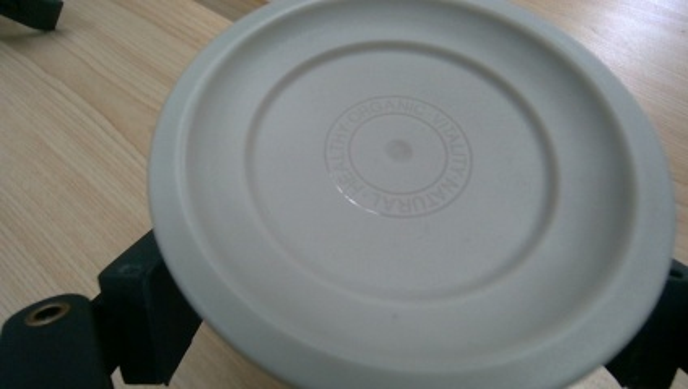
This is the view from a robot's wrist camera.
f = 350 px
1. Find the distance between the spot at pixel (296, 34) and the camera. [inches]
The spot at pixel (296, 34) has a depth from the camera of 3.3 inches.
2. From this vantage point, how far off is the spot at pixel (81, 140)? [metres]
The depth of the spot at pixel (81, 140) is 0.181 metres.
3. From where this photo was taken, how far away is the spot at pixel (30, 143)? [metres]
The spot at pixel (30, 143) appears at a camera distance of 0.180 metres.
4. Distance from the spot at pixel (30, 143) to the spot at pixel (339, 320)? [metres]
The spot at pixel (339, 320) and the spot at pixel (30, 143) are 0.205 metres apart.
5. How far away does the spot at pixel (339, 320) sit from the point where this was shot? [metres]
Measured from the camera, the spot at pixel (339, 320) is 0.060 metres away.
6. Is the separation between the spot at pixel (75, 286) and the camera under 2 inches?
no
